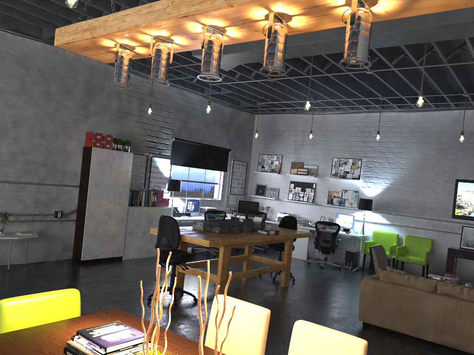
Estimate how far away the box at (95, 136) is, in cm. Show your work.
Edges: (85, 135), (103, 137)
Physical size: about 31.4 cm
Apparent size = sqrt((103 - 85)^2 + (137 - 135)^2) = 18 px
Focal length: about 410 px
Distance from the camera = focal length * physical size / apparent size = 410 * 31.4 / 18 = 715.2 cm
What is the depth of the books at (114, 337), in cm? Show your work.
Edges: (76, 334), (144, 336)
Physical size: about 33.1 cm
Apparent size = sqrt((144 - 76)^2 + (336 - 334)^2) = 68 px
Distance from the camera = focal length * physical size / apparent size = 410 * 33.1 / 68 = 199.6 cm
